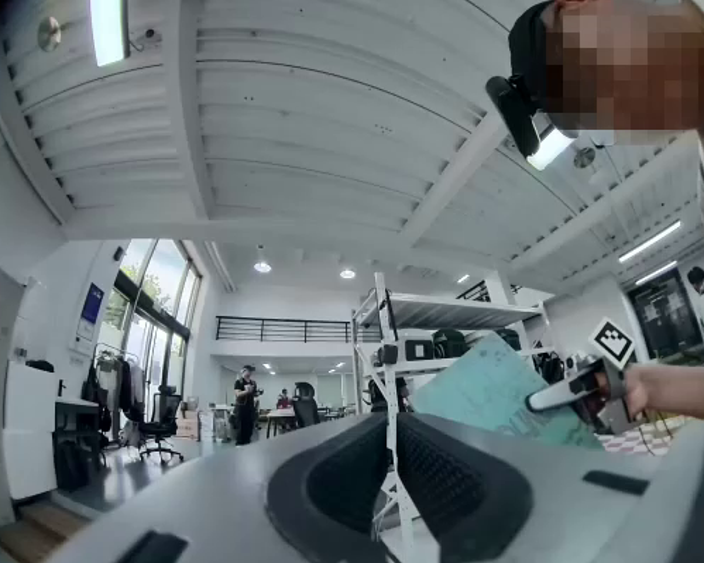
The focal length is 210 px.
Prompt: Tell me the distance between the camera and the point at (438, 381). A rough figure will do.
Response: I'd say 27 cm.

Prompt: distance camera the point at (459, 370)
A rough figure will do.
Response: Around 27 cm.

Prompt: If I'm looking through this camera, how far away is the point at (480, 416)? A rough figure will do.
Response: 21 cm.

